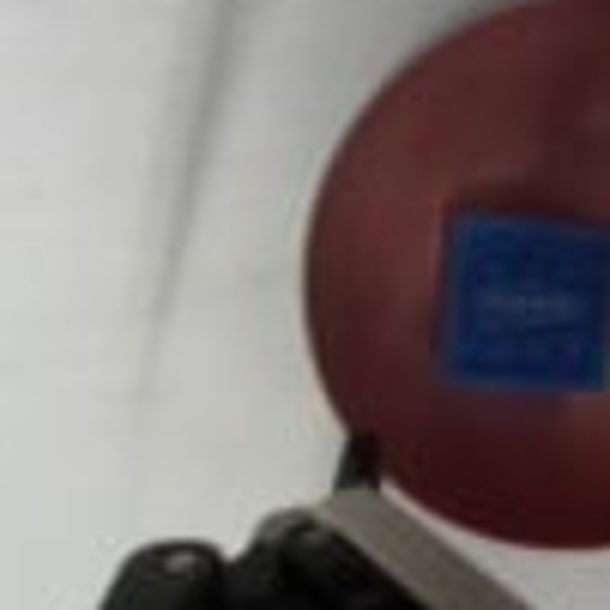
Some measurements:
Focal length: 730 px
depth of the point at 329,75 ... 0.276 m
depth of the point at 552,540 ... 0.233 m
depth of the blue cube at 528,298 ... 0.245 m
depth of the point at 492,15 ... 0.206 m
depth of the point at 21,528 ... 0.330 m
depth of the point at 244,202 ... 0.289 m
